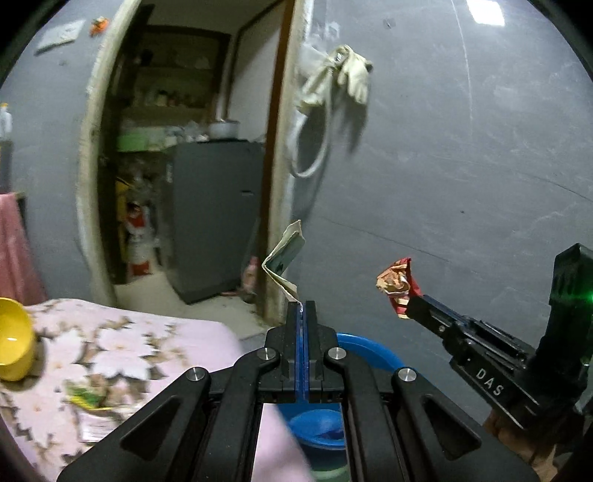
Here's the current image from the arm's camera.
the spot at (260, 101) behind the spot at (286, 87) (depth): 43 centimeters
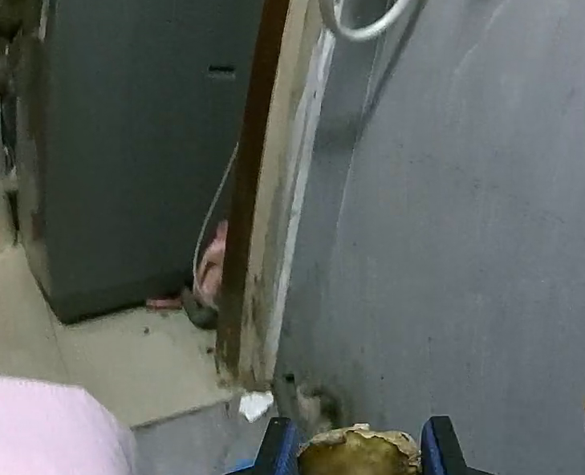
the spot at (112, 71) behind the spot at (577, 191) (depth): 41 centimeters
